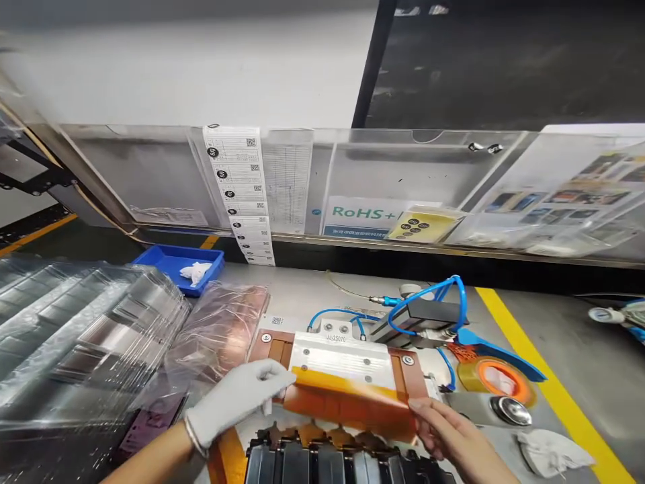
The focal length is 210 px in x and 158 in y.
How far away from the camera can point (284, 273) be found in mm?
685

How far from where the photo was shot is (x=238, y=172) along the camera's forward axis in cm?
36.8

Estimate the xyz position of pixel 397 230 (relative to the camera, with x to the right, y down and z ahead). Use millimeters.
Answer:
(157, -34, 495)

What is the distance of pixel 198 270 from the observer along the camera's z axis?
20.94 inches

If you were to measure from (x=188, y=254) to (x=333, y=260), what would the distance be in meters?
1.233

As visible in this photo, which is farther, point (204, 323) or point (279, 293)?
point (279, 293)

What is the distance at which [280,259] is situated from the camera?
71.76 inches

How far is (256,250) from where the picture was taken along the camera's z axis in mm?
576

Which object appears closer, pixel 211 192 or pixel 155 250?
pixel 211 192

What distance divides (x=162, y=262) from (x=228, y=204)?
389 millimetres

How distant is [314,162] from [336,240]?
240mm

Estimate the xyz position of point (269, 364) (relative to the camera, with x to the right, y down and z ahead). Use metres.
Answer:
(-0.078, 0.241, 0.304)

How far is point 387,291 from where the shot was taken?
2.062 ft

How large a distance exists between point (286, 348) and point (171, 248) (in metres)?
0.529

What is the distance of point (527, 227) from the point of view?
463mm

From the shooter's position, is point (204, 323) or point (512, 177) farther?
point (204, 323)

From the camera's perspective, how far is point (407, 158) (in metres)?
0.367

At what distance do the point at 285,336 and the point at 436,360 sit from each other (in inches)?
14.55

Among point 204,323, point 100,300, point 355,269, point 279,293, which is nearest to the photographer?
point 100,300

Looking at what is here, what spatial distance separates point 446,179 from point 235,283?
0.570 metres

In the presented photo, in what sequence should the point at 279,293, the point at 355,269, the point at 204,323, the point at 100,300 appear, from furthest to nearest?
the point at 355,269 > the point at 279,293 > the point at 204,323 > the point at 100,300

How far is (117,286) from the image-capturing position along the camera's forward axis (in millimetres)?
361

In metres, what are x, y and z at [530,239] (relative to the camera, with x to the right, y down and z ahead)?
(0.431, -0.006, 0.531)
